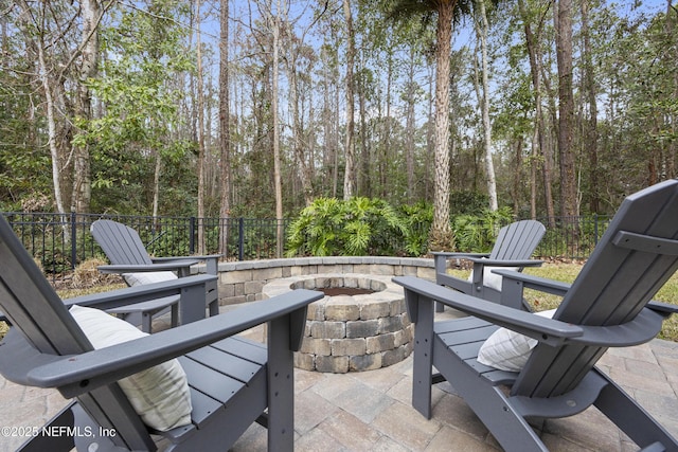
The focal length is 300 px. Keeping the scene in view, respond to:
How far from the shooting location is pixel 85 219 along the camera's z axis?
4137 mm

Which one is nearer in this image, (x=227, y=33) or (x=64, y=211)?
(x=64, y=211)

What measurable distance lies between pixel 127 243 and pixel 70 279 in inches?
84.3

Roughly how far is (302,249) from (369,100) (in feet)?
32.6

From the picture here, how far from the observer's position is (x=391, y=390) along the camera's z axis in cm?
183

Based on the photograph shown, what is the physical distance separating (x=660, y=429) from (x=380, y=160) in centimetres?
1367

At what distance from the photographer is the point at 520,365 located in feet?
4.09

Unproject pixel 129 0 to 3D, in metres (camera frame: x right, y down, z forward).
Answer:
(-3.85, -4.16, 5.48)

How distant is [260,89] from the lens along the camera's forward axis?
11.9m

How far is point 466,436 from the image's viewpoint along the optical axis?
4.71 ft

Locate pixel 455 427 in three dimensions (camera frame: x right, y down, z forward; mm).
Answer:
(587, 1018, 1507)

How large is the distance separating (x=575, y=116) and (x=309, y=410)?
53.3 feet

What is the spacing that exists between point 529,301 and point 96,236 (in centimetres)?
427

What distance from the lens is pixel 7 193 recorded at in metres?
8.96

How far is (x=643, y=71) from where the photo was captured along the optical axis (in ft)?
22.3

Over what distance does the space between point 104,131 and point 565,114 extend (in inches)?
425

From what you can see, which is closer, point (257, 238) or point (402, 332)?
point (402, 332)

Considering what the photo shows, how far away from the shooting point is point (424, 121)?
1603 centimetres

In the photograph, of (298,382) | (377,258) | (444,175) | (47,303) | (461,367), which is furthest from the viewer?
(444,175)

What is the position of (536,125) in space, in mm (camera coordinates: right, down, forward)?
(6354, -3236, 9578)

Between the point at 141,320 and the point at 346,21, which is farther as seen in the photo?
the point at 346,21

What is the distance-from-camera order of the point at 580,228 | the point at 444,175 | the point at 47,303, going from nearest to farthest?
1. the point at 47,303
2. the point at 444,175
3. the point at 580,228

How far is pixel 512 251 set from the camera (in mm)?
2971
